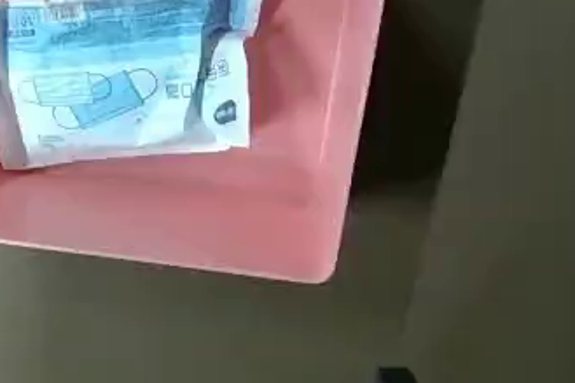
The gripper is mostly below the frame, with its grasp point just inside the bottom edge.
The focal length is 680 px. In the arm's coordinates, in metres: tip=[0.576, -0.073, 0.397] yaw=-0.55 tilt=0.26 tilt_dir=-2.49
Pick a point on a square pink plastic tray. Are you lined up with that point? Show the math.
Square pink plastic tray: pixel (130, 254)
Spot straight below the gripper: (259, 31)
Gap right in the picture ≈ -0.086 m
Gap up in the picture ≈ -0.142 m
Picture right, in the arm's axes = (cos(yaw), sin(yaw)) = (cos(-0.55), sin(-0.55)) = (0.853, -0.523)
Picture up, in the arm's axes = (-sin(yaw), cos(yaw)) = (0.523, 0.853)
Move = gap right * picture right + gap up * picture up = -0.086 * (0.853, -0.523) + (-0.142) * (0.523, 0.853) = (-0.148, -0.076) m
Goal = tip + move = (0.576, -0.073) + (-0.148, -0.076) = (0.428, -0.149) m
Distance to move = sqrt((-0.148)^2 + (-0.076)^2) = 0.166 m
Lined up (within 0.02 m)? 0.166 >= 0.02, so no
